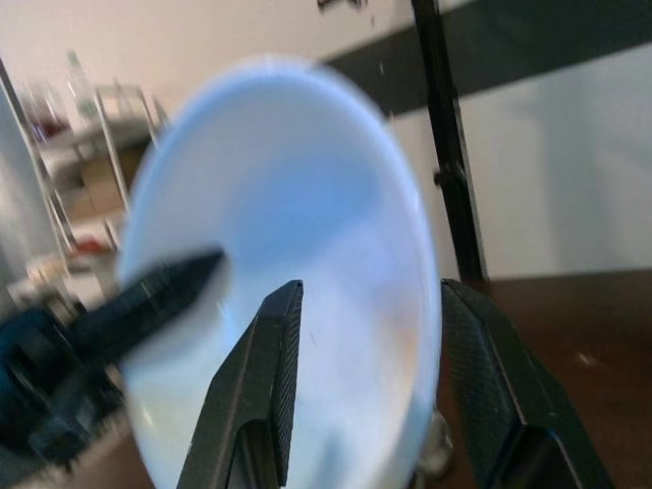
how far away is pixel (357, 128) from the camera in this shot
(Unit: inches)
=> Roughly 4.2 in.
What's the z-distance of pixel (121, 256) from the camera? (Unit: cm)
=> Roughly 18.1 cm.
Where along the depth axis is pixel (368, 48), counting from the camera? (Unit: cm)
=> Roughly 75.7 cm.
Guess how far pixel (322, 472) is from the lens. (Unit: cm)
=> Roughly 12.1 cm.
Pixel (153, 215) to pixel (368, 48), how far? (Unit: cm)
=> Roughly 69.1 cm.
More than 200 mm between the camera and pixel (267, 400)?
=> No.
